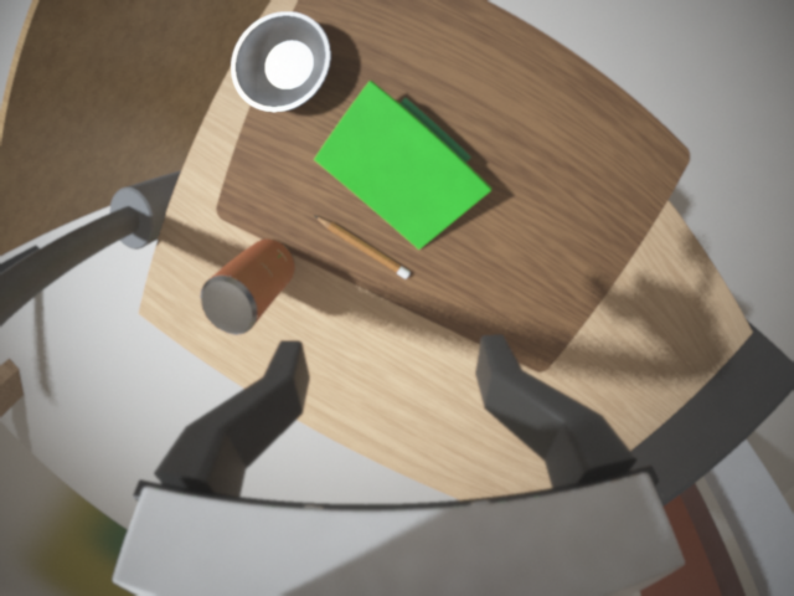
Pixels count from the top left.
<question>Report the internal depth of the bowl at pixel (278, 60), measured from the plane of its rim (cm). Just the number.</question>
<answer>3.1</answer>
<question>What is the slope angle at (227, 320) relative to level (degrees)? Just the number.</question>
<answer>0</answer>
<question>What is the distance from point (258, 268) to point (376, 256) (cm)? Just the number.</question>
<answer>13.3</answer>
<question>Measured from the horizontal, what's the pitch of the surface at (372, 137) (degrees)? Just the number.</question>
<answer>22</answer>
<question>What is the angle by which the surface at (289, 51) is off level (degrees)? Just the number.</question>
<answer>0</answer>
